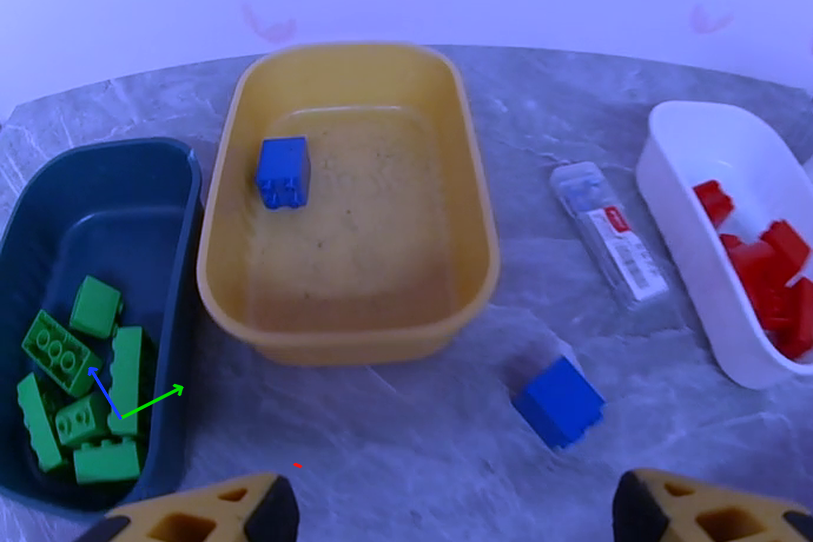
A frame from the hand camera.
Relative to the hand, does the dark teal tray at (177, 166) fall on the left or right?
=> Left.
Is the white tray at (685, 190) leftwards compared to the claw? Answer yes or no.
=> No.
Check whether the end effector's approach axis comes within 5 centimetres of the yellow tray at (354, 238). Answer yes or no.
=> No.
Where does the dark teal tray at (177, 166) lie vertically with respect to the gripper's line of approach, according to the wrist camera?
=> Up: 0.3 centimetres.
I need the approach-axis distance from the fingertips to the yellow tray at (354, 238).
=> 24.1 centimetres.
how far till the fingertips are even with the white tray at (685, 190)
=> 24.2 centimetres.
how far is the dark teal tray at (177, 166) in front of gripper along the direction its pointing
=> 22.6 centimetres.
